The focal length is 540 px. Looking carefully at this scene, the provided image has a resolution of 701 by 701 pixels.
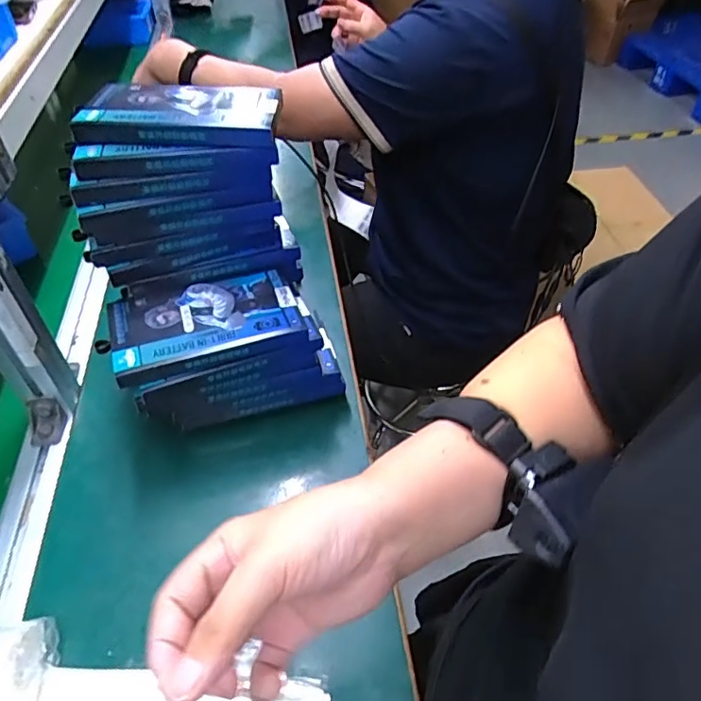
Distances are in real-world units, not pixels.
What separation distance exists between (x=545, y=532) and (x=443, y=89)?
58.9 centimetres

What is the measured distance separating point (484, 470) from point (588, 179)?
146.9 cm

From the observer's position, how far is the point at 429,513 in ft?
0.877

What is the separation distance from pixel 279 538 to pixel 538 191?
0.835 m

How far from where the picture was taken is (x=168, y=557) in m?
0.479

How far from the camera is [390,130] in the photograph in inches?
28.60

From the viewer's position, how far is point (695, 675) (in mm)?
162

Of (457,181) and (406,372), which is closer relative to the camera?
(457,181)

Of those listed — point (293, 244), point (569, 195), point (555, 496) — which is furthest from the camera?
point (569, 195)

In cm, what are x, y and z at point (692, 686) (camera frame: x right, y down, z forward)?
(10.3, 10.1, 16.3)

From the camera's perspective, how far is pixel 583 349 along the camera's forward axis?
0.990 ft

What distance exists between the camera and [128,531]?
0.486 m

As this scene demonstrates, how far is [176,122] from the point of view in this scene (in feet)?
1.482

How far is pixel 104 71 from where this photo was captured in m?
1.202

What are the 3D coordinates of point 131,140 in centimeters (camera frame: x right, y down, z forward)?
(-18.3, -17.6, 45.2)

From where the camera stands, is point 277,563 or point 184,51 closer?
point 277,563

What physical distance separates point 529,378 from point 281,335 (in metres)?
0.241

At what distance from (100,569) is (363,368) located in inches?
24.91

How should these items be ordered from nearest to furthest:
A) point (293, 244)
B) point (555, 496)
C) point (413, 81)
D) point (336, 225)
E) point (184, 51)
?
1. point (555, 496)
2. point (293, 244)
3. point (413, 81)
4. point (184, 51)
5. point (336, 225)

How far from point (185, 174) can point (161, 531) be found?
31.8 cm

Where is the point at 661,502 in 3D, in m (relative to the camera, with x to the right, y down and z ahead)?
(0.109, 0.053, 0.190)

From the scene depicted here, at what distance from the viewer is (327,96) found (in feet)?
2.335

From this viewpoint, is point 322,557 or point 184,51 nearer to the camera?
point 322,557
